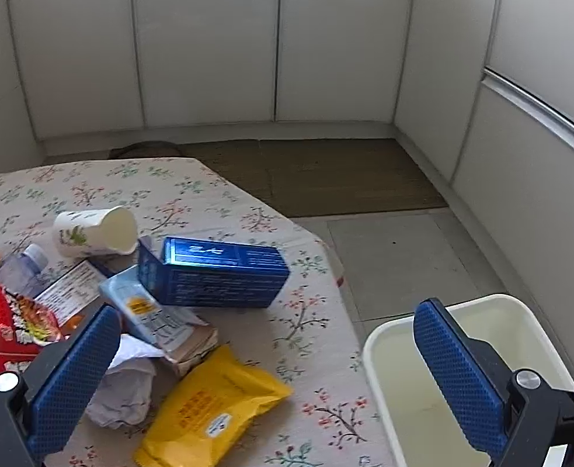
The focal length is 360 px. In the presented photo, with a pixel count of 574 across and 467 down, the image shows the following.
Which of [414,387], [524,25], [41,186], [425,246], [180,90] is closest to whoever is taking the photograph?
[414,387]

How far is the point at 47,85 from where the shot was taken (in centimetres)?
84.4

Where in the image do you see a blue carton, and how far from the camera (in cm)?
[216,272], 29.8 cm

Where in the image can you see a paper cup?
(97, 232)

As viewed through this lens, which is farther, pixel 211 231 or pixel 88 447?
pixel 211 231

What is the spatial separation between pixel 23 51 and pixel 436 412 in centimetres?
128.7

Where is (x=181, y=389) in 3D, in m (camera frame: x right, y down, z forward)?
(-0.084, 0.130, 0.269)

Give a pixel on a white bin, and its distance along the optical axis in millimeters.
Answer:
[423,424], 408 millimeters

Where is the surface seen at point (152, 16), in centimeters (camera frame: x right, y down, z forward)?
(-35.8, -57.7, 79.0)

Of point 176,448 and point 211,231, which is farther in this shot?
point 211,231

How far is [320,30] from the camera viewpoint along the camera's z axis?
0.901 m

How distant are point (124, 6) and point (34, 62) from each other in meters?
0.336

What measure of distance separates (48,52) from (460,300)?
1251 millimetres

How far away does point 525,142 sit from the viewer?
57.2 centimetres

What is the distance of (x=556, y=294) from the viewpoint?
519mm

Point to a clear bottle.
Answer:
[21,269]

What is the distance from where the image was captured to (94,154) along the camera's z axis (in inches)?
41.16

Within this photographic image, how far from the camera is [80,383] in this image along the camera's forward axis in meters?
0.076

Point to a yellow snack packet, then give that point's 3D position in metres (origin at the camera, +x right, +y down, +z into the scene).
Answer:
(211, 415), at (-0.058, 0.147, 0.259)

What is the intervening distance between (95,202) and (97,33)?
2.166ft

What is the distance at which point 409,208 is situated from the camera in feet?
3.043

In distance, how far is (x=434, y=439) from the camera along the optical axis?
1.288 ft
